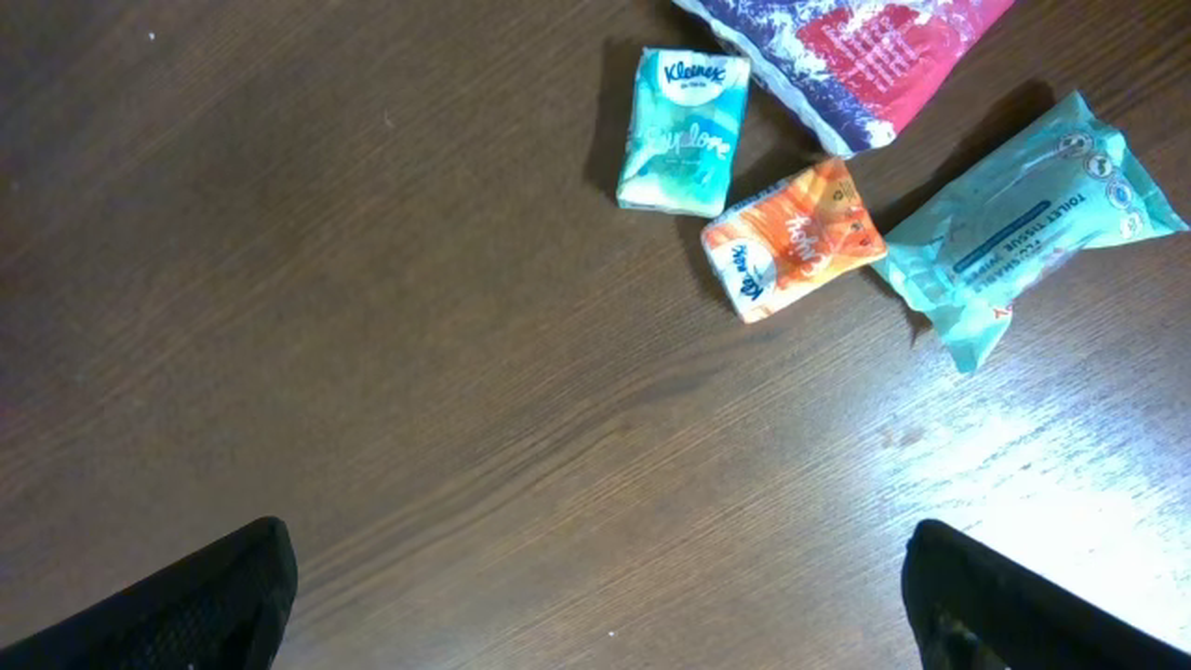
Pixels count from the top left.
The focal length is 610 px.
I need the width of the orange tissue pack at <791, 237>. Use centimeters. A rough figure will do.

5 cm

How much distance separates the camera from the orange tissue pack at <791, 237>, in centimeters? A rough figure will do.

29 cm

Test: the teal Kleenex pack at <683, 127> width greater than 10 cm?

no

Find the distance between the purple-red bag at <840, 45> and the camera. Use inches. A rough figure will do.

10 in

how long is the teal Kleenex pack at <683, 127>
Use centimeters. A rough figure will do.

8 cm

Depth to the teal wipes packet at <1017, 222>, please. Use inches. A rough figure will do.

11 in

